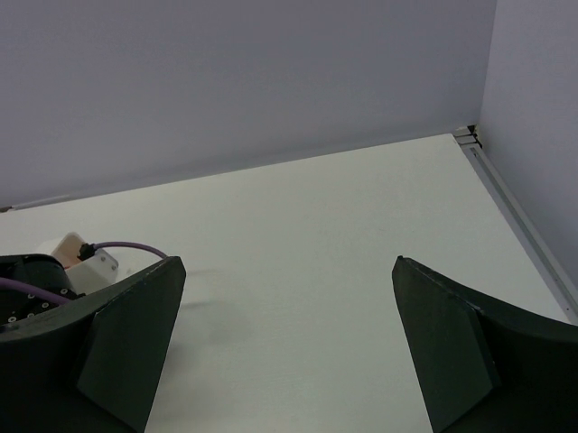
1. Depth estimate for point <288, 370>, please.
42.3 centimetres
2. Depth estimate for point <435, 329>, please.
10.3 centimetres
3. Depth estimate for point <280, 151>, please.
77.8 centimetres
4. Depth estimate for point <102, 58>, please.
64.9 centimetres
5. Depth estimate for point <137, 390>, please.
10.6 centimetres
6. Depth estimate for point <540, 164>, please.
51.0 centimetres
